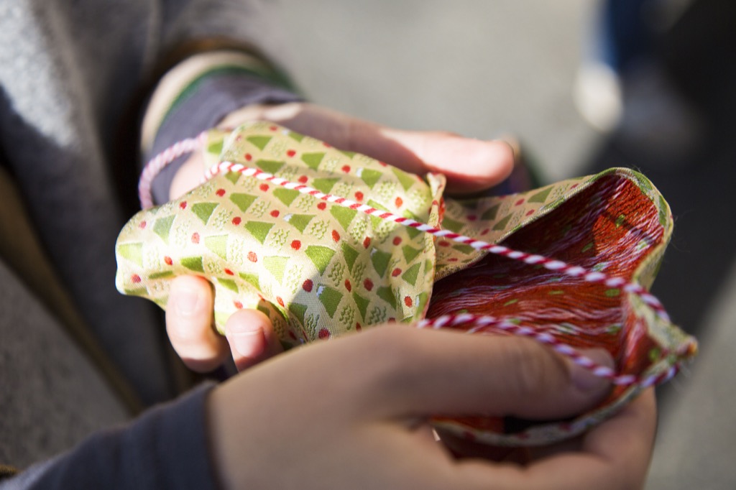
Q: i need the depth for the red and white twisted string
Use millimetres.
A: 259
